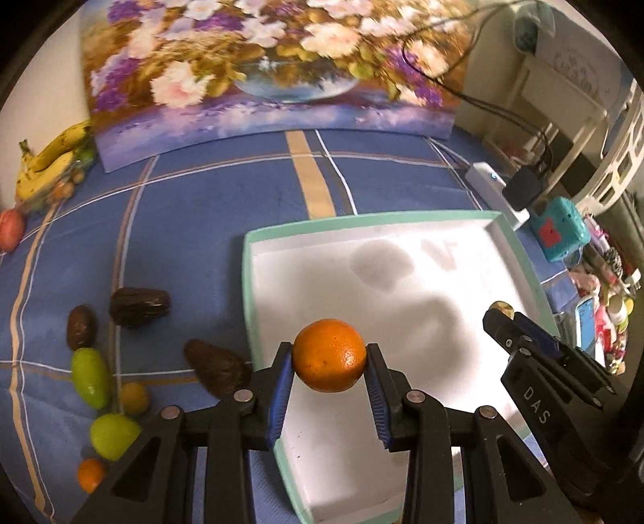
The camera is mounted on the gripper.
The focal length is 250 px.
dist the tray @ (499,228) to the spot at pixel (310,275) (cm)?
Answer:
Approx. 23.6 centimetres.
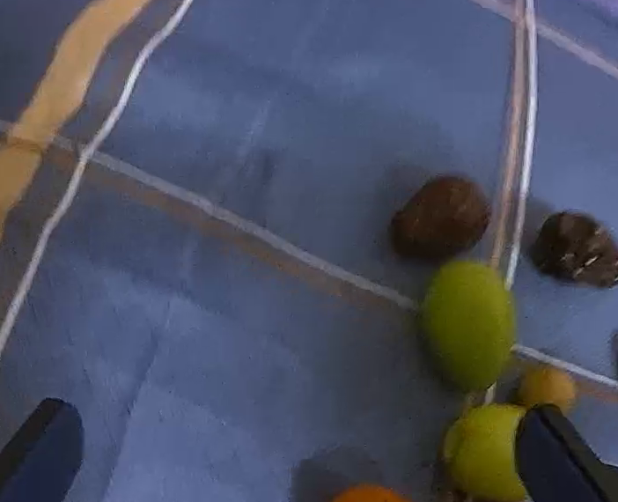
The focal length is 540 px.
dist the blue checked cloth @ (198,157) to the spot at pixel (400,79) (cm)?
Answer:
Approx. 11.6 centimetres.
